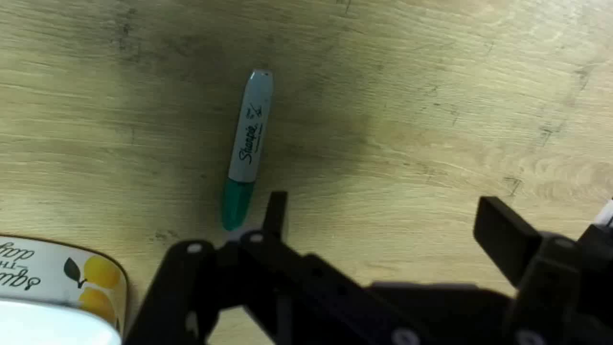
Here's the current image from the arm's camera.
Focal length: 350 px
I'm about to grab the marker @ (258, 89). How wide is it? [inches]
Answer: 0.8 in
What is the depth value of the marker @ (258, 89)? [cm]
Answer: 24.6 cm
